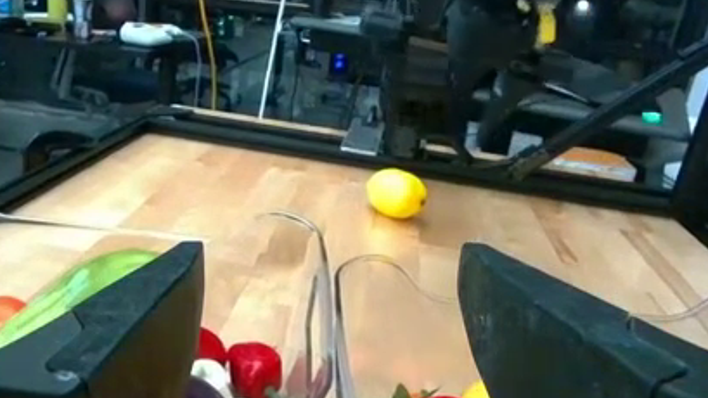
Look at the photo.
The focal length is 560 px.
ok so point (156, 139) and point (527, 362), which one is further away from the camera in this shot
The more distant is point (156, 139).
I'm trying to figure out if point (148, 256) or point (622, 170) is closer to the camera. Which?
Closer: point (148, 256)
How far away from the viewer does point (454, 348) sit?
Maybe 41.2 cm.
